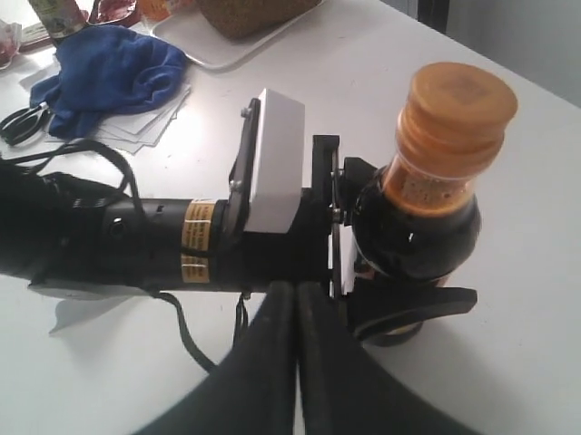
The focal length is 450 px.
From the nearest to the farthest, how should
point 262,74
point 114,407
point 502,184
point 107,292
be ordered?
point 107,292 < point 114,407 < point 502,184 < point 262,74

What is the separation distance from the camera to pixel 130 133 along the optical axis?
54.6 cm

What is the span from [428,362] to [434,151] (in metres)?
0.229

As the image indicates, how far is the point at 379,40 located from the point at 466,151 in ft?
1.627

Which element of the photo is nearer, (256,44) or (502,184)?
(502,184)

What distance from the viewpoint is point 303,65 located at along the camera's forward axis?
0.592 metres

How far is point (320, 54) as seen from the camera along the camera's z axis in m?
0.604

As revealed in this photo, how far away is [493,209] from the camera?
0.417 meters

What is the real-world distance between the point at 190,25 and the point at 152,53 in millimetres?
108

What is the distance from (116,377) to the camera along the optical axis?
35.8 centimetres

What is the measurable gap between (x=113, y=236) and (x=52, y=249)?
0.031 meters

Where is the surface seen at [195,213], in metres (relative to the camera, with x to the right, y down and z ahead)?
(-0.051, 0.008, 0.245)

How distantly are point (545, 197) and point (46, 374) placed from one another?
1.511 feet

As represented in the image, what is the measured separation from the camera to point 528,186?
0.429m

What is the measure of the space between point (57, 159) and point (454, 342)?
0.470 meters

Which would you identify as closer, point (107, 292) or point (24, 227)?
point (24, 227)

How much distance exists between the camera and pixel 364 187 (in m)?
0.249

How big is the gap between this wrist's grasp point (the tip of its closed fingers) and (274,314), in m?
0.025

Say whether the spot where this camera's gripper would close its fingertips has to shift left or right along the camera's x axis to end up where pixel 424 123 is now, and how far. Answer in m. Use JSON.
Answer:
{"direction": "right", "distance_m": 0.049}

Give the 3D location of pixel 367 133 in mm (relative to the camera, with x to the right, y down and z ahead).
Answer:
(87, -72, 498)

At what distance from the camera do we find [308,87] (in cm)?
56.4

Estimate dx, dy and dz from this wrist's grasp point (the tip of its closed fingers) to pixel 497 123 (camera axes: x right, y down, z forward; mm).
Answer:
(69, -57, 28)

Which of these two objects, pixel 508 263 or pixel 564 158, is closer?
pixel 508 263

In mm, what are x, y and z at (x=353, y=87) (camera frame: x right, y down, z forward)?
(79, -137, 551)

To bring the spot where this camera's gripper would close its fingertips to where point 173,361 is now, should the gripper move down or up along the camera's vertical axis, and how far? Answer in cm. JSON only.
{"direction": "down", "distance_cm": 9.9}

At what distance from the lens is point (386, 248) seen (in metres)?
0.216

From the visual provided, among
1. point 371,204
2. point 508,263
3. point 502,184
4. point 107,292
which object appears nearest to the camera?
point 371,204
